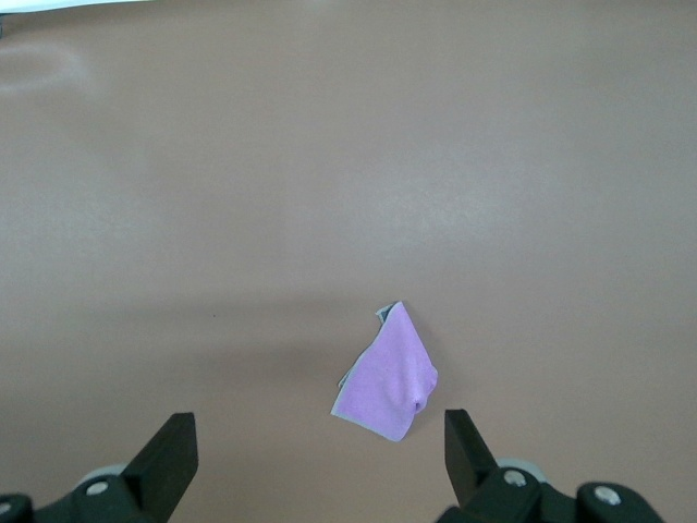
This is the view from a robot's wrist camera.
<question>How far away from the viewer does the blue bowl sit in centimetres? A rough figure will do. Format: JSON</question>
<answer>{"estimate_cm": null}</answer>
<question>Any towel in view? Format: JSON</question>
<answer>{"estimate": true}</answer>
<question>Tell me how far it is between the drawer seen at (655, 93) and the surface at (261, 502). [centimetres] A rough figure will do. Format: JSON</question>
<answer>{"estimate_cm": null}</answer>
